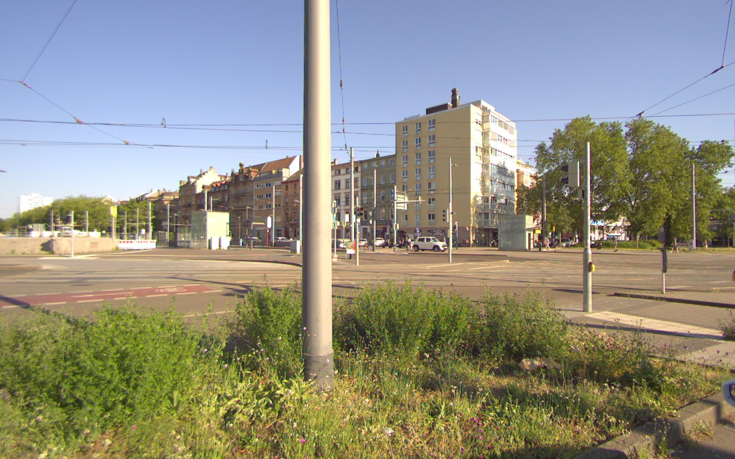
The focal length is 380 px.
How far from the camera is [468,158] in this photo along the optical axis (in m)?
63.0

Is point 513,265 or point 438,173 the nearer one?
point 513,265

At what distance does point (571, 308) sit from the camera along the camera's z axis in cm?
804

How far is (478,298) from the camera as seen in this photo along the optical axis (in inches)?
376

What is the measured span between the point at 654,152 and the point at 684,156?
469 centimetres

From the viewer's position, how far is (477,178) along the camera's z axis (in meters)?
65.6

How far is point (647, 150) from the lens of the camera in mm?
55598

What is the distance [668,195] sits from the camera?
53.1 m

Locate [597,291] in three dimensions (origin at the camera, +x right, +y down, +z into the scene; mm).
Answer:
(6414, 1668, 10556)

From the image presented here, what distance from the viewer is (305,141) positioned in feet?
11.7

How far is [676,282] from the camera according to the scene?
12289 mm

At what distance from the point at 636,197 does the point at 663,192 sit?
15.9 feet

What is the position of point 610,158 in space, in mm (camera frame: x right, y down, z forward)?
(33822, -9506, 52720)

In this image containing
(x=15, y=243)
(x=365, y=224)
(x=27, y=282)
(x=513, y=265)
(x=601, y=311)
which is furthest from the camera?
(x=365, y=224)

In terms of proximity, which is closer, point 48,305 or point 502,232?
point 48,305

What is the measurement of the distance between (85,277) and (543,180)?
2428 inches

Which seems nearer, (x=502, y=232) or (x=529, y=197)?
(x=502, y=232)

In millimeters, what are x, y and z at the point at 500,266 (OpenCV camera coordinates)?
(6407, 1734, 18314)

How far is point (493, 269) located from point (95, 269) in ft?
56.9

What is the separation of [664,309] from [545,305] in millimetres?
2277

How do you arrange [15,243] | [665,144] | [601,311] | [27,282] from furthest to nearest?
[665,144] > [15,243] > [27,282] > [601,311]

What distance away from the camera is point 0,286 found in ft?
35.4

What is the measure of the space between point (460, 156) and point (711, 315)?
194ft
